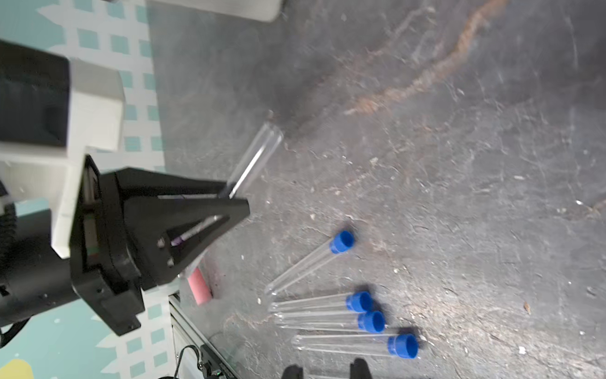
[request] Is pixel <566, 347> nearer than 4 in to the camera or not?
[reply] No
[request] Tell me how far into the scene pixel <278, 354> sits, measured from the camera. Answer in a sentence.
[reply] The depth is 14.8 in.
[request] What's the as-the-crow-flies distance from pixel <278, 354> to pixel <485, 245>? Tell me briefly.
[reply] 11.5 in
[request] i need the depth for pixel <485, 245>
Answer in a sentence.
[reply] Pixel <485, 245> sits about 6.9 in away.
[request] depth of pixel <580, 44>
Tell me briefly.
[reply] Roughly 5.4 in from the viewpoint.
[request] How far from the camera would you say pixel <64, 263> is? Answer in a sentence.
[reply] The depth is 7.4 in.
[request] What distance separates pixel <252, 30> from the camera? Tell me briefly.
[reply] About 13.5 in.
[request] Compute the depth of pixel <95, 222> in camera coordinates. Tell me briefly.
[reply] Depth: 7.5 in.
